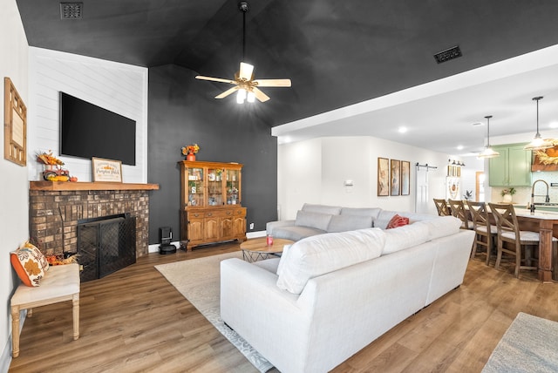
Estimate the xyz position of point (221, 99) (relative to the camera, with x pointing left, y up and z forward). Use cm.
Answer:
(129, 195, 603)

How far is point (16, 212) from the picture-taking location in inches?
90.2

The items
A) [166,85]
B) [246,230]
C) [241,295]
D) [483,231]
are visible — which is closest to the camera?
[241,295]

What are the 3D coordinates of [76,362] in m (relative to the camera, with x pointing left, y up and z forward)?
(1.46, -1.27, 1.93)

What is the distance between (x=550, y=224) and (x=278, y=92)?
15.6ft

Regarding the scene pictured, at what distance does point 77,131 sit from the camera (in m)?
3.74

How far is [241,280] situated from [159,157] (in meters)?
3.97

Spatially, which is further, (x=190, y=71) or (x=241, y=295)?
(x=190, y=71)

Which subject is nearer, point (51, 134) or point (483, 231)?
point (51, 134)

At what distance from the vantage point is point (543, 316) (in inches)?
101

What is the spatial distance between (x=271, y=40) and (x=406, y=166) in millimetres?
5886

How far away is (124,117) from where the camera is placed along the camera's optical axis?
457cm

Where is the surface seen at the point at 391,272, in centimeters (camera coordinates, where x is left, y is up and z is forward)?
(-85, -64, 200)

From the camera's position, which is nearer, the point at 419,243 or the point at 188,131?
the point at 419,243

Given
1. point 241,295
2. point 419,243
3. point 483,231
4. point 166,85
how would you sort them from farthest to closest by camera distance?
point 166,85, point 483,231, point 419,243, point 241,295

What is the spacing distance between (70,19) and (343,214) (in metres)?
4.54

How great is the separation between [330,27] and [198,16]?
73.6 inches

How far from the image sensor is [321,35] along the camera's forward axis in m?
3.84

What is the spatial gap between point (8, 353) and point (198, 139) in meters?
4.35

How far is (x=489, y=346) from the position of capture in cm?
210

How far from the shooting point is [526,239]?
3.70 meters

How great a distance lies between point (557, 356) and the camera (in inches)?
78.0

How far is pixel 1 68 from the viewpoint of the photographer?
75.0 inches
